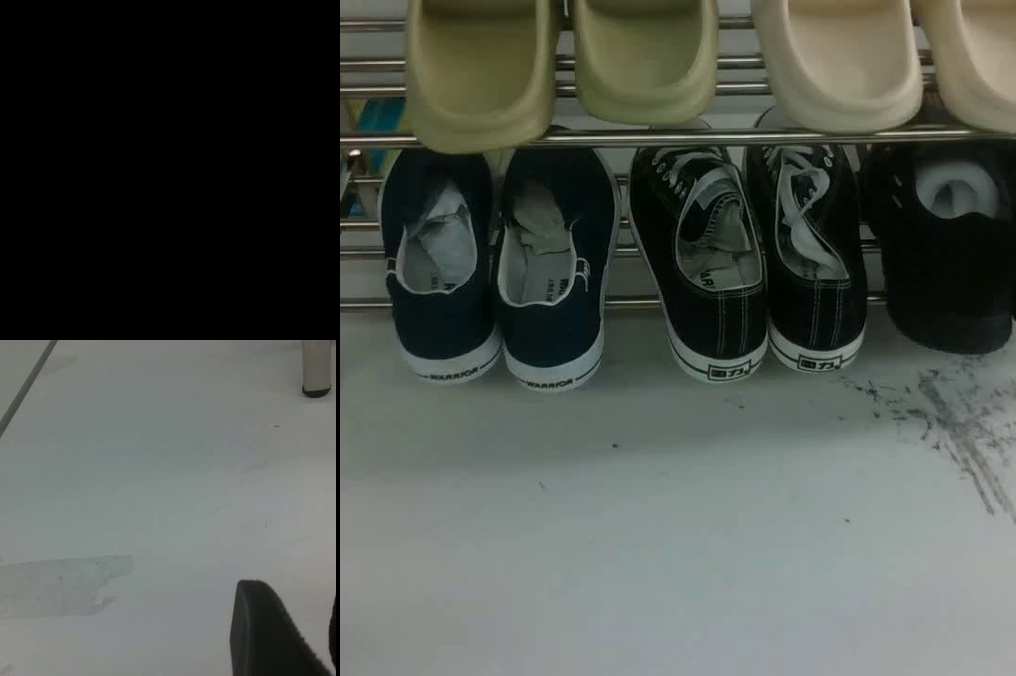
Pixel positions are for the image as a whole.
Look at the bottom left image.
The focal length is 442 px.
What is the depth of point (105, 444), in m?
0.41
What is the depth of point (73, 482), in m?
0.39
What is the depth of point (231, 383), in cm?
42.7
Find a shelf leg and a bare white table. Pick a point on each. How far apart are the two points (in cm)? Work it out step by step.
Shelf leg: at (316, 356), depth ≈ 34.9 cm
Bare white table: at (156, 494), depth ≈ 34.7 cm
Offset across the image ≈ 16.5 cm
Depth offset = 34.9 − 34.7 = 0.2 cm
Distance = √(offset across the image² + depth offset²) = √(16.5² + 0.2²) = 16.5 cm
